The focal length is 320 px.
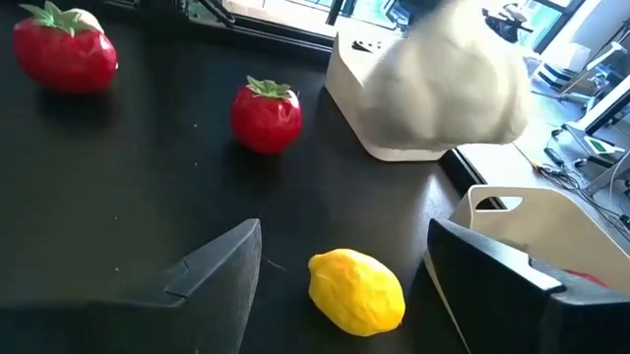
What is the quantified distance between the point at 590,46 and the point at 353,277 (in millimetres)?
5695

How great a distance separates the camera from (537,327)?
61 millimetres

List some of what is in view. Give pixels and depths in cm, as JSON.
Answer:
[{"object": "lemon", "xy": [356, 289], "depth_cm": 19.8}, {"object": "tomatoes", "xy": [266, 116], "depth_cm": 28.0}]

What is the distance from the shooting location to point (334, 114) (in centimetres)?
42.1

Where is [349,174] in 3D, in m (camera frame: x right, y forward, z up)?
(0.031, 0.345, 0.004)

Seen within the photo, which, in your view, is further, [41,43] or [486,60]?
[41,43]

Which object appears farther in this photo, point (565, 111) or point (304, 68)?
point (565, 111)

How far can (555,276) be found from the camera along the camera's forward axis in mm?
66

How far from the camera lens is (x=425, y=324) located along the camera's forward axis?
0.249 m

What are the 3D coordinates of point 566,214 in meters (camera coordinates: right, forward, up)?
(0.230, 0.297, -0.035)

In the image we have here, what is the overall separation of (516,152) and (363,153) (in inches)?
107.95

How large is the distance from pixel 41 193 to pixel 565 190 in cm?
302.5

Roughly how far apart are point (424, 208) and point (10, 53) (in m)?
0.439

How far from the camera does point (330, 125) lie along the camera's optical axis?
0.401 m

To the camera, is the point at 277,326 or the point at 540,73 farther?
the point at 540,73

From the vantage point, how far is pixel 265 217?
0.267 meters

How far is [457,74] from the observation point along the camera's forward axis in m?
0.211

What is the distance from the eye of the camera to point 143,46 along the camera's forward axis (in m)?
0.388
